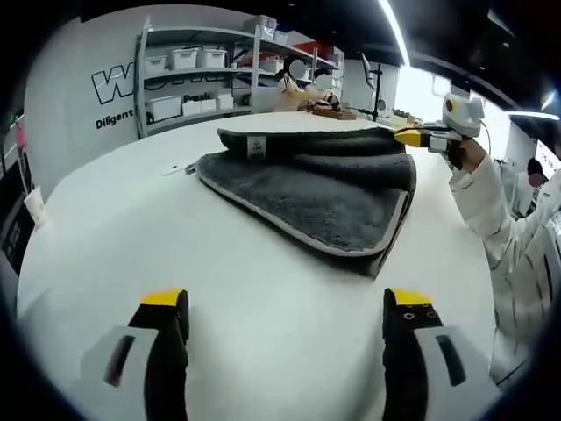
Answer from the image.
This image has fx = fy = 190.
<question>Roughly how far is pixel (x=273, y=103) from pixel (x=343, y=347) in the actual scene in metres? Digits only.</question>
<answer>2.007</answer>
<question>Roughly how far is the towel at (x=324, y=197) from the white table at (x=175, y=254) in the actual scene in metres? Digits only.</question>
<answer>0.179</answer>
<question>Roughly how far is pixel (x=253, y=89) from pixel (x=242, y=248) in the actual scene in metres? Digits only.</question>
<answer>1.868</answer>
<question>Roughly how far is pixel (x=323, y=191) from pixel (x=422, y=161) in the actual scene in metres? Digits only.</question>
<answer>0.596</answer>
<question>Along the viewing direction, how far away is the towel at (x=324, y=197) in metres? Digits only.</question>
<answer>0.220</answer>
